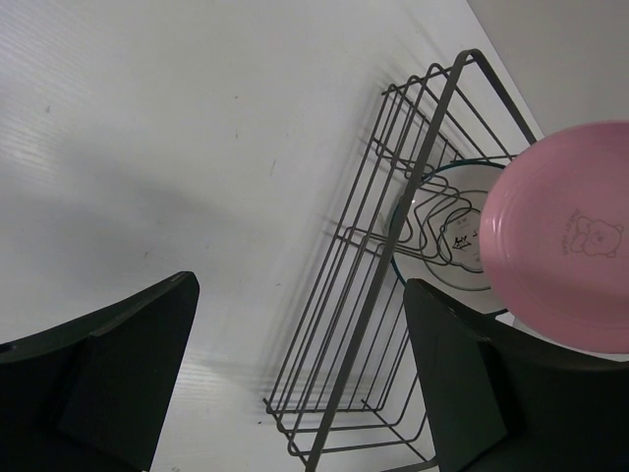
required lateral move for the pink plate seen at (555, 210) = right
remaining stroke from the jaw tips to the pink plate seen at (555, 210) = 16.8 cm
